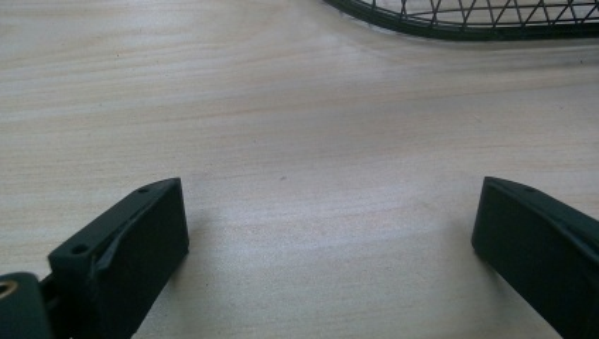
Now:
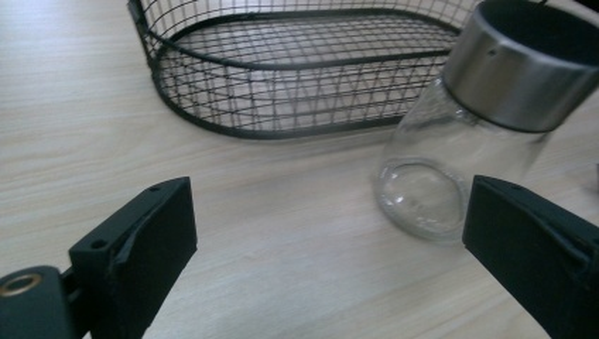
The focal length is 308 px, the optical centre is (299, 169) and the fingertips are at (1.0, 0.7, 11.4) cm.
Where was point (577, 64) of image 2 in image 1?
out of view
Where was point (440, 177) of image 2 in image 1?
out of view
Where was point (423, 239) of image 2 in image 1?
out of view
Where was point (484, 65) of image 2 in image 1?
out of view
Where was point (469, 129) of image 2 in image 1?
out of view
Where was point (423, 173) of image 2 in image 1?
out of view
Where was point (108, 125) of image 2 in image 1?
[224, 1]
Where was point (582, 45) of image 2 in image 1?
out of view
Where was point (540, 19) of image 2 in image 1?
out of view
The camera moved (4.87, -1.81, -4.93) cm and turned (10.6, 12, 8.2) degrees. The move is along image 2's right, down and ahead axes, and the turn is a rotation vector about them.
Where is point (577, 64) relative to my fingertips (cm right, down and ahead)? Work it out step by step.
In image 1: out of view, so can't triangulate
Depth ~ 9.5 cm
Right of the camera = (x - centre x) * depth / focal length = (577 - 299) * 9.5 / 308 = 8.6 cm
Down from the camera = (y - centre y) * depth / focal length = (64 - 169) * 9.5 / 308 = -3.2 cm
From the fingertips = (right, down, depth) - fingertips = (8.6, -3.2, 9.5) - (1.0, 0.7, 11.4) = (7.6, -3.9, -1.9) cm
Between the fingers? no
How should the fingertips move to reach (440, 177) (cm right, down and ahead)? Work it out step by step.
In image 1: out of view, so can't triangulate
Depth ~ 13.8 cm
Right of the camera = (x - centre x) * depth / focal length = (440 - 299) * 13.8 / 308 = 6.3 cm
Down from the camera = (y - centre y) * depth / focal length = (177 - 169) * 13.8 / 308 = 0.4 cm
From the fingertips = (right, down, depth) - fingertips = (6.3, 0.4, 13.8) - (1.0, 0.7, 11.4) = (5.3, -0.3, 2.4) cm
Between the fingers? no
